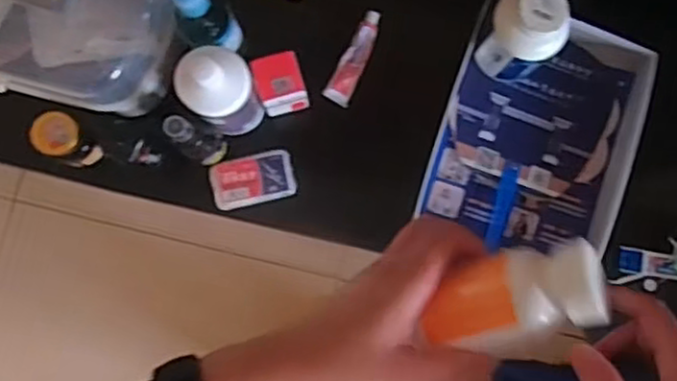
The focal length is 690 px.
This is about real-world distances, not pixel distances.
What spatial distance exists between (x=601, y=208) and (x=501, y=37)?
0.733 ft

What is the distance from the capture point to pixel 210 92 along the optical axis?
609 millimetres

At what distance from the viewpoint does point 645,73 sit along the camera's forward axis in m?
0.705

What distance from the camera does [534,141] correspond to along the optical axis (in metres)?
0.737

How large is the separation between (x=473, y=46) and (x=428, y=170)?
5.46 inches

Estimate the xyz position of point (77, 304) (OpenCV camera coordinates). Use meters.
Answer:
(-0.467, 0.211, 1.341)

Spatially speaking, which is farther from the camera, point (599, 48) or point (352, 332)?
point (599, 48)

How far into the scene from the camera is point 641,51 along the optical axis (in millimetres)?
692

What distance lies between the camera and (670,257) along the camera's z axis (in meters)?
0.719

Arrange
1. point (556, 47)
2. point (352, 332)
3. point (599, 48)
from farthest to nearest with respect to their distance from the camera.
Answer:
point (599, 48) → point (556, 47) → point (352, 332)

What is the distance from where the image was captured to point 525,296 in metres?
0.349

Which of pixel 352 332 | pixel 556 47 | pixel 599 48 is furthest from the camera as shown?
pixel 599 48

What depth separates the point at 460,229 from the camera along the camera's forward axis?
391mm

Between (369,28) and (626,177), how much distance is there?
31.8 cm

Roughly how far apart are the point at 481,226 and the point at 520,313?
394mm

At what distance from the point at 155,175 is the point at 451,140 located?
1.037 feet

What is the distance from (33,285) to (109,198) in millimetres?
197

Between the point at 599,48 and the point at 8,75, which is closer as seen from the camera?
the point at 8,75

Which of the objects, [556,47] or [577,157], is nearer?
[556,47]

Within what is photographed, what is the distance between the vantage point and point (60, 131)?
2.193ft

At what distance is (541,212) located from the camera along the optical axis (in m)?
0.739

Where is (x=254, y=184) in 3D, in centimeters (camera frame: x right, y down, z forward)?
(-8.0, -0.6, 71.9)

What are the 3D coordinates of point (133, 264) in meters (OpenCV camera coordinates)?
(-0.377, 0.142, 1.376)
